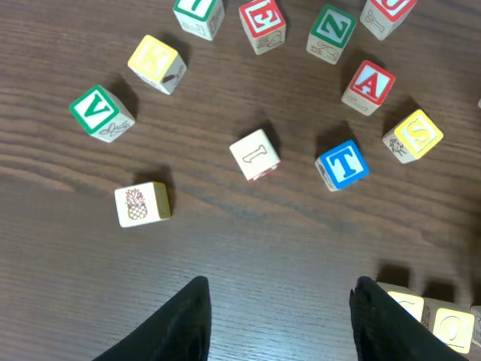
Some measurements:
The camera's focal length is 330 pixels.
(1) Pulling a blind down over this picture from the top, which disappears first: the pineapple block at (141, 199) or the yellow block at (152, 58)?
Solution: the yellow block
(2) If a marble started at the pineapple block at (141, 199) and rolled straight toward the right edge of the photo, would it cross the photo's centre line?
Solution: yes
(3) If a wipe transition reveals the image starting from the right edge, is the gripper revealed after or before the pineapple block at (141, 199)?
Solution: before
